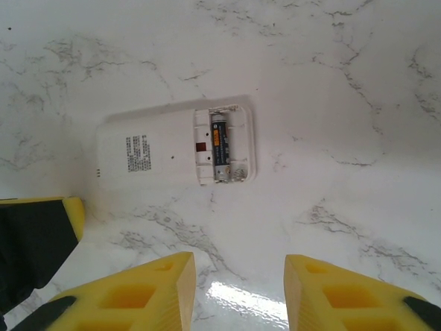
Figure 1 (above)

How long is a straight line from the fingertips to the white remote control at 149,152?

About 13.6 centimeters.

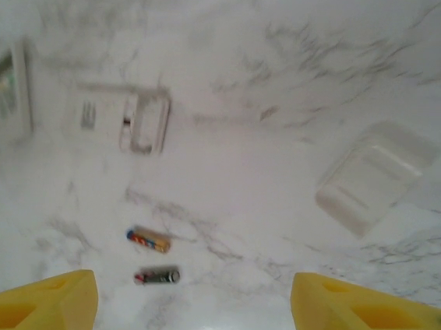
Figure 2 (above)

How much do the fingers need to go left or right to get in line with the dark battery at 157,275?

Roughly 3.0 centimeters to the left.

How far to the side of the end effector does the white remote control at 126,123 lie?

For the white remote control at 126,123: 6.0 centimeters to the left.

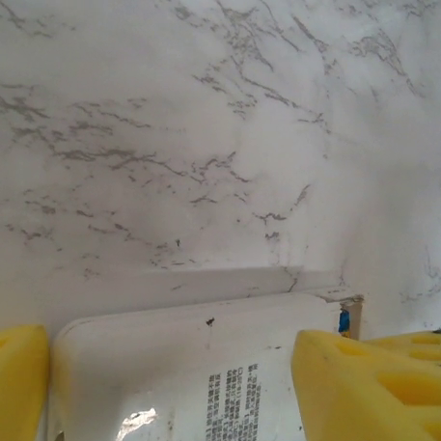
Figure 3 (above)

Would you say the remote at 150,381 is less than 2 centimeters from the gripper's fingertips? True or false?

true

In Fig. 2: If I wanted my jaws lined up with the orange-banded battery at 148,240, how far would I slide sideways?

Close to 3.9 centimeters to the left.

